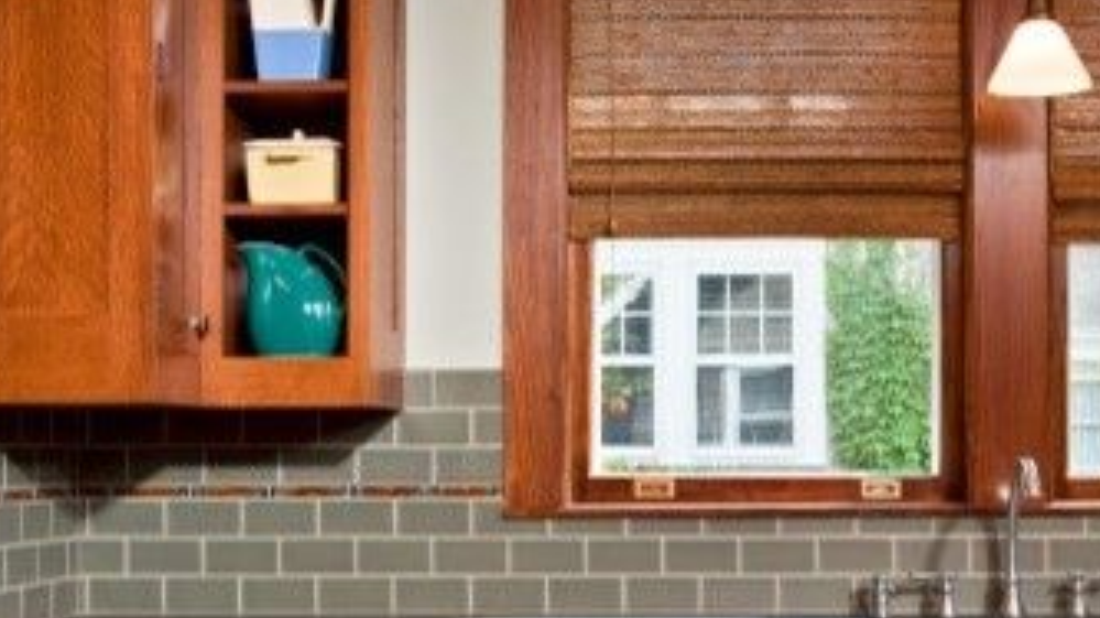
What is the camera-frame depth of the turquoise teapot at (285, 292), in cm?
357.4
